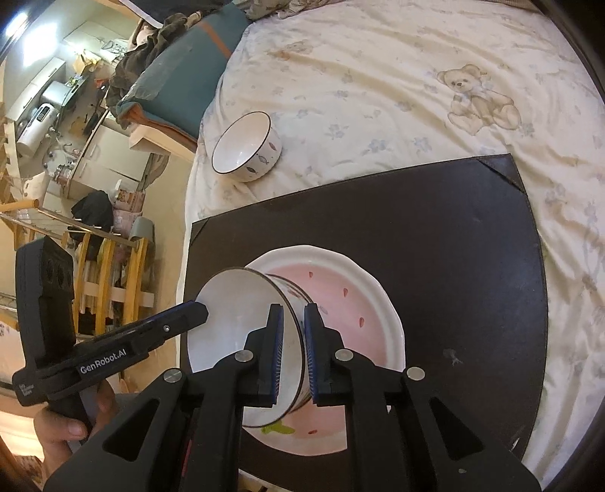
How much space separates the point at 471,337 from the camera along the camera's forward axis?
14.8 centimetres

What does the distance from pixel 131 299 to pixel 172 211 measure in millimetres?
659

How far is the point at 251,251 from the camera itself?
0.302 metres

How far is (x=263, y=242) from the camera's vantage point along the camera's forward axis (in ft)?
0.972

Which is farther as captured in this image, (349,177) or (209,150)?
(209,150)

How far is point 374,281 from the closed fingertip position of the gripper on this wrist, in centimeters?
7.3

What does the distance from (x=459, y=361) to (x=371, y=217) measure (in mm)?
167

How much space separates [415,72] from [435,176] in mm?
193

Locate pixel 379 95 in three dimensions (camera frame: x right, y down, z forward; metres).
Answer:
(0.121, -0.221, 0.259)

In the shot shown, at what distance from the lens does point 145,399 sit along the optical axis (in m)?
0.048

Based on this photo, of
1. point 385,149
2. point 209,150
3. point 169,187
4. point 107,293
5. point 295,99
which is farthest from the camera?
point 169,187

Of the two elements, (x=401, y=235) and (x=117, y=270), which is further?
(x=117, y=270)

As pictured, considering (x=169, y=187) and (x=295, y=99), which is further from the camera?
(x=169, y=187)

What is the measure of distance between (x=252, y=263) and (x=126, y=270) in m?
1.744

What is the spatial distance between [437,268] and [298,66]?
442 mm

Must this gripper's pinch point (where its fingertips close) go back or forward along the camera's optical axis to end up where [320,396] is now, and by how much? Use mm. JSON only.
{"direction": "back", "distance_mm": 67}

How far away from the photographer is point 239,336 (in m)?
0.169

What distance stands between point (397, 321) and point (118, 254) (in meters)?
2.146

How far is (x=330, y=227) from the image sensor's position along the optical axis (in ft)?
0.826

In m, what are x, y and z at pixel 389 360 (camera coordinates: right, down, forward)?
(0.073, 0.082, 0.153)

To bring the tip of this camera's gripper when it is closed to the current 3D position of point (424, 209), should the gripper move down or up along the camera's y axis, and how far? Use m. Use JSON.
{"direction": "up", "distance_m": 0.079}

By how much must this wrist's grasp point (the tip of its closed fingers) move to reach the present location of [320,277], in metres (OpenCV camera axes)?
(0.024, -0.013, 0.081)

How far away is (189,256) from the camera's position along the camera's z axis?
37.7 cm

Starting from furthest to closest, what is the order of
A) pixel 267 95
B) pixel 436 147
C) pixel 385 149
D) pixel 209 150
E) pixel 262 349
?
pixel 209 150 > pixel 267 95 > pixel 385 149 > pixel 436 147 > pixel 262 349

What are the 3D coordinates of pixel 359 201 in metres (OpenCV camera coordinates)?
(0.071, -0.054, 0.241)

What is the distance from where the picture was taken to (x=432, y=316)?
0.174 meters

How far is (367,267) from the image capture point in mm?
219
